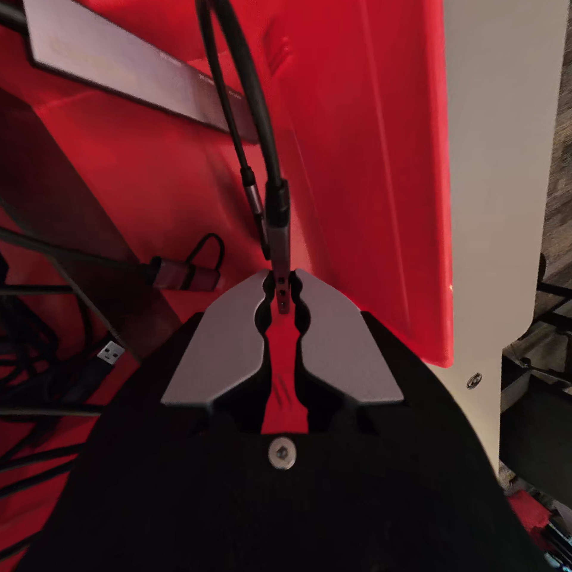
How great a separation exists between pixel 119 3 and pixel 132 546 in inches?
6.08

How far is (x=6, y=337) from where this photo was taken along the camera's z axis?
5.41 inches

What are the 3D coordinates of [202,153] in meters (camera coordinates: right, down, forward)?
(-0.053, -0.084, 0.152)

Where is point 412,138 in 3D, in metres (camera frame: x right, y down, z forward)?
(0.050, -0.058, 0.095)

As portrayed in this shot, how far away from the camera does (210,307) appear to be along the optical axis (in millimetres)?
99

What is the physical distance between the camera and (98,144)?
0.134 m

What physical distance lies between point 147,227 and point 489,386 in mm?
592

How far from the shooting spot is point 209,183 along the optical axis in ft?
0.520

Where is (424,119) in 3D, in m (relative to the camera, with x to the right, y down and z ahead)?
(0.050, -0.061, 0.088)

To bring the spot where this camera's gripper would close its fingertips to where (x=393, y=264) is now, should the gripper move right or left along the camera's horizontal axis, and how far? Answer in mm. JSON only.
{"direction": "right", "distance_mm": 64}

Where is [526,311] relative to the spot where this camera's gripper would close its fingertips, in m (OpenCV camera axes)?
(0.344, 0.043, 0.196)

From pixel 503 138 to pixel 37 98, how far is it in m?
0.344

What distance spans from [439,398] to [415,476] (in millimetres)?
25

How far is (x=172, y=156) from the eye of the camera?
14.7cm

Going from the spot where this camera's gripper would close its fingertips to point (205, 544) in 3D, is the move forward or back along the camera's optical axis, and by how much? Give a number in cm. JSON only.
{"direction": "back", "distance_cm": 10.6}

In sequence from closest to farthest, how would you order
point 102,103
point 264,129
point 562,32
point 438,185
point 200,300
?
1. point 264,129
2. point 438,185
3. point 102,103
4. point 200,300
5. point 562,32

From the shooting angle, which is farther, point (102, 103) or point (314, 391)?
point (102, 103)

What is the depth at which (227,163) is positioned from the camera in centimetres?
15.8

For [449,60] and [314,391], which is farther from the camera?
[449,60]

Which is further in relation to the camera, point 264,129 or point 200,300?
point 200,300

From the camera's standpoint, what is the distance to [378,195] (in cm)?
12.4

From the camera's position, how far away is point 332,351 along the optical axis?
0.259 feet

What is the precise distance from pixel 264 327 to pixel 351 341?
0.038m

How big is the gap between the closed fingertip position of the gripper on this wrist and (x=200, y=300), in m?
0.076

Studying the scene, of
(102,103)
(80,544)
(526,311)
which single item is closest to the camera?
(80,544)

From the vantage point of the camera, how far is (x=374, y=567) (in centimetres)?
3.7

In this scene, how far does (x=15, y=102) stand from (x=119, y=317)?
0.106 metres
